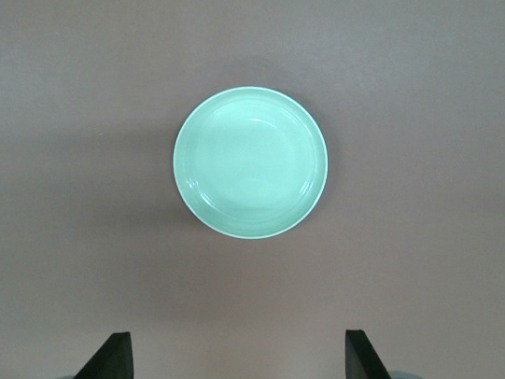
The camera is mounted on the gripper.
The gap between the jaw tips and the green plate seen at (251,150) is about 0.34 m.
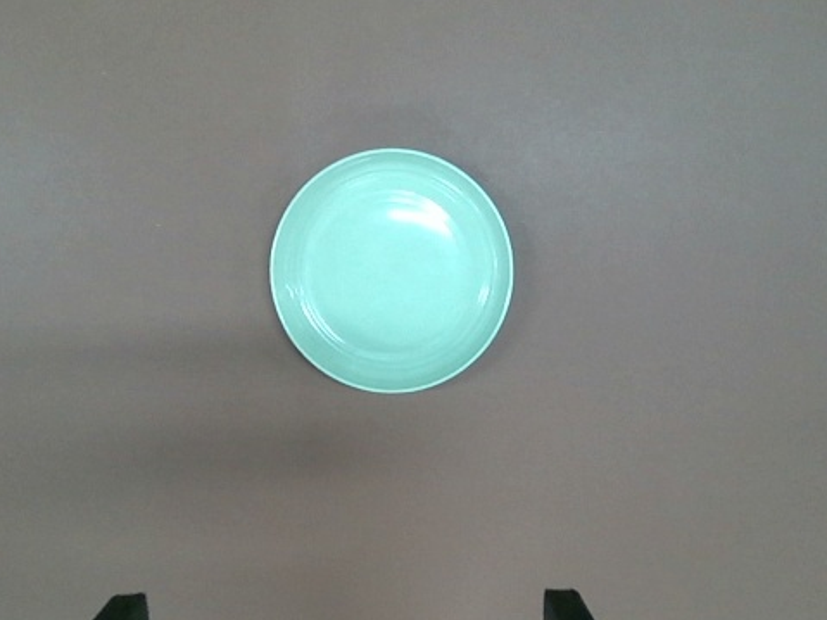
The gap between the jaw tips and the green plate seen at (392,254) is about 0.42 m.
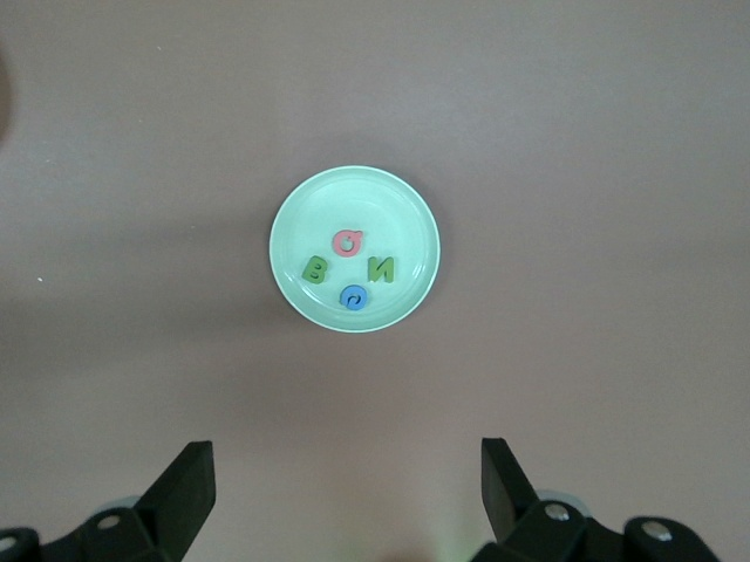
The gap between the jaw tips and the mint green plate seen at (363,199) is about 0.40 m.
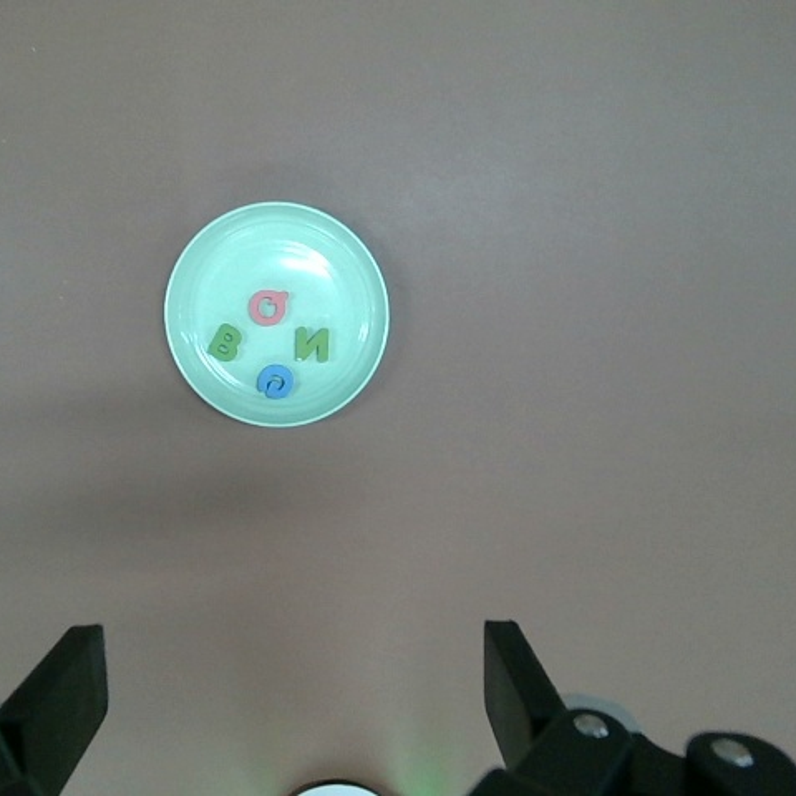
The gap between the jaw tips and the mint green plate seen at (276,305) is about 0.45 m.
